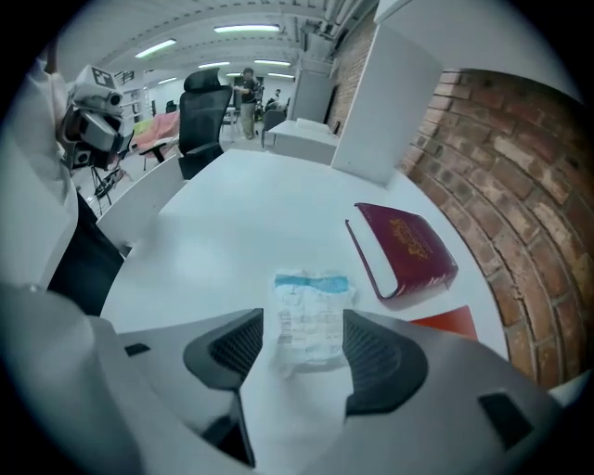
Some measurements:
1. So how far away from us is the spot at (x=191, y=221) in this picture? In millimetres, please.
190 millimetres
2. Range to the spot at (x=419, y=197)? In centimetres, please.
32.8 centimetres
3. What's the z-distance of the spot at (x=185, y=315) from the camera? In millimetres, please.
113 millimetres
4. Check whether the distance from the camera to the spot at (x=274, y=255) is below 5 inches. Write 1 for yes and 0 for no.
0
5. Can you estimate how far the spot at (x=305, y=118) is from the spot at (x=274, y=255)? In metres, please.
2.503 metres
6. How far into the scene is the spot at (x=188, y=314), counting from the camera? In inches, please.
4.5 inches
